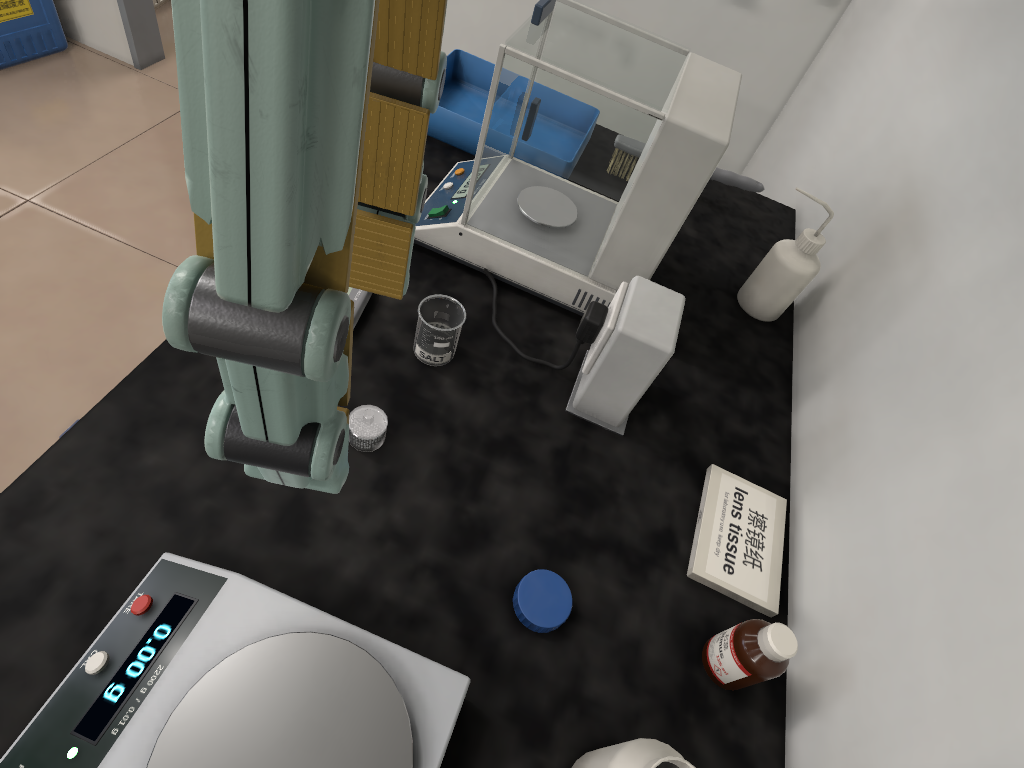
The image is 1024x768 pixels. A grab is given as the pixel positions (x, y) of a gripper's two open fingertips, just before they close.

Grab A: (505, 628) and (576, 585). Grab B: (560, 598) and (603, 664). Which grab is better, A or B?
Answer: A

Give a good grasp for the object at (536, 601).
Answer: [[513, 572], [568, 633]]

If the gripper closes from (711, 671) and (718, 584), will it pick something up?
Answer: No

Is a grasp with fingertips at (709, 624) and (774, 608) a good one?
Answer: No

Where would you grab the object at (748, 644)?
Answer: [[737, 616], [785, 681]]

